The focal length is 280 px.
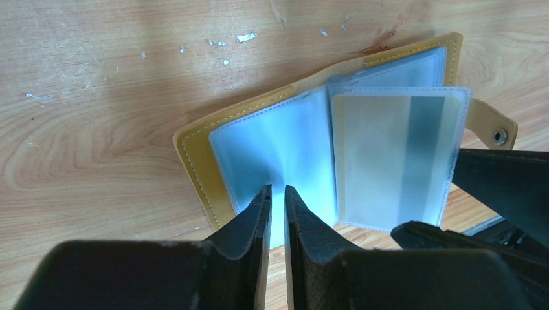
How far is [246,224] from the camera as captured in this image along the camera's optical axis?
9.1cm

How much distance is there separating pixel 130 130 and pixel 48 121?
27 mm

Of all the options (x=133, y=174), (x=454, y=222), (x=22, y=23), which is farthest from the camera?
(x=454, y=222)

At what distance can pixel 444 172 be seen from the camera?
0.434 ft

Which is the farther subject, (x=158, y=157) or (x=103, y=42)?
(x=158, y=157)

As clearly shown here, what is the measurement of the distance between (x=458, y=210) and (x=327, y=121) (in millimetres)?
211

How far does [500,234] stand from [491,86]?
0.205 meters

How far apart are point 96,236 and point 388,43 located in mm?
175

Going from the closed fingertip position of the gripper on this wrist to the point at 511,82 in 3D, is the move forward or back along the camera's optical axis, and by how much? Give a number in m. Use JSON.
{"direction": "forward", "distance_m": 0.062}

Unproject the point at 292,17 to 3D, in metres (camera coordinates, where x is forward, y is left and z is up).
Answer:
(0.122, -0.006, 0.061)

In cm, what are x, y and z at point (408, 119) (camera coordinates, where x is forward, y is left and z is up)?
(12.8, -5.9, 1.8)

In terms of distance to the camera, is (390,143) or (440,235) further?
(390,143)

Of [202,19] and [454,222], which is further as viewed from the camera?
[454,222]

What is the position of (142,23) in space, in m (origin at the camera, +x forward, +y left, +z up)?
(0.100, 0.050, 0.049)

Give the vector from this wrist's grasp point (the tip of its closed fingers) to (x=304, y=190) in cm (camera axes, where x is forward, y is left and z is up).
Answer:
(0.8, -1.6, -0.1)

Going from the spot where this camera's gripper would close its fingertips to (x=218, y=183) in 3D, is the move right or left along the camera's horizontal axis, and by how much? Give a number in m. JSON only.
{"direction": "left", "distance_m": 0.027}

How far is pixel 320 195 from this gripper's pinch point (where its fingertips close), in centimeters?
3.0

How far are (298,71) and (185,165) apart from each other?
0.069 m

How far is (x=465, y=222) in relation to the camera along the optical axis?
0.291m

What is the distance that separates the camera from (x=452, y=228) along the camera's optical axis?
0.284 m

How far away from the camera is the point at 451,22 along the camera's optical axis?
16.0 centimetres

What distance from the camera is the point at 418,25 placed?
5.98 inches

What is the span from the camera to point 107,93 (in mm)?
106

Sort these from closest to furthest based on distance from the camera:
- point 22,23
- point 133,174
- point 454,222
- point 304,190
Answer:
point 22,23, point 133,174, point 304,190, point 454,222

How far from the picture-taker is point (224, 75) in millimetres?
121

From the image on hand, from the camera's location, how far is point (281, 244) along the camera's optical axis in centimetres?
17.8

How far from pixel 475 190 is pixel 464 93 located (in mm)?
51
